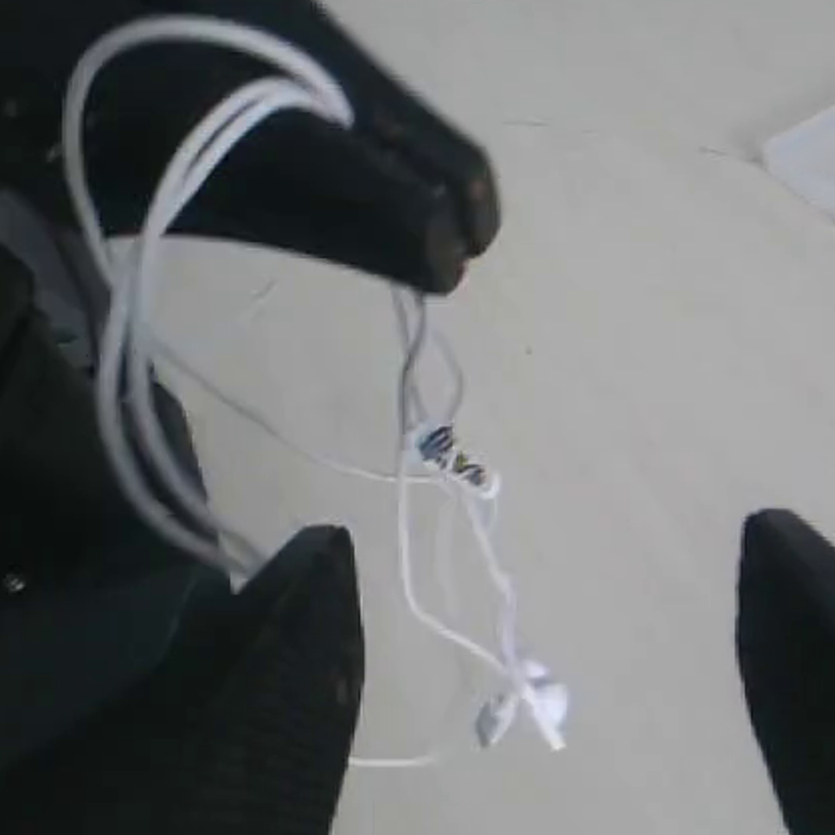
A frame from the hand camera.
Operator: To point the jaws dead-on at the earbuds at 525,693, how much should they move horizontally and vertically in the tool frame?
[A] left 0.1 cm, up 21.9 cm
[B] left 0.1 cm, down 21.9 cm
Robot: B
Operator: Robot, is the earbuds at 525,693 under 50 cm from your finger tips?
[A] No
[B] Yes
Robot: B
